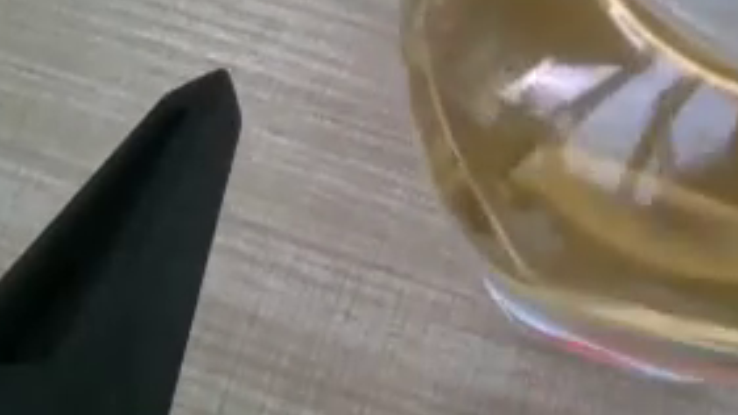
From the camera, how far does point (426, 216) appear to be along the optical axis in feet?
0.682

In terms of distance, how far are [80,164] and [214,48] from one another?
4.4cm

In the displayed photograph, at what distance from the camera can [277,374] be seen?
206 mm

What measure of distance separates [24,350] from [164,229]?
21 mm

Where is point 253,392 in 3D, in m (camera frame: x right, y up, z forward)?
(-0.025, -0.042, 0.206)

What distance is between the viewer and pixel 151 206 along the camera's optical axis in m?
0.100

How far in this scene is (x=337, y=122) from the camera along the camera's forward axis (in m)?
0.218

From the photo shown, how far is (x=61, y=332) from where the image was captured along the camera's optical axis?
0.086 meters

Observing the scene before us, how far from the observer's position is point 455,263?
0.668 ft

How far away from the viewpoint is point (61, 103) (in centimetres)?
23.4

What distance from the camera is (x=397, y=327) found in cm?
20.3

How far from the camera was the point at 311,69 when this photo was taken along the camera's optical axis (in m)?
0.223

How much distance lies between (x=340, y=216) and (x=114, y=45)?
78mm

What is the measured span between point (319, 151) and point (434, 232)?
3.6 centimetres

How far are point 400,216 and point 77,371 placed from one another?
13.1 centimetres

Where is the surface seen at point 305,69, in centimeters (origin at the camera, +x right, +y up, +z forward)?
(-1.5, 3.6, 22.3)

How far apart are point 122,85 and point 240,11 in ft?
0.116

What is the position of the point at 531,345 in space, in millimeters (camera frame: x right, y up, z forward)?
(38, -31, 196)
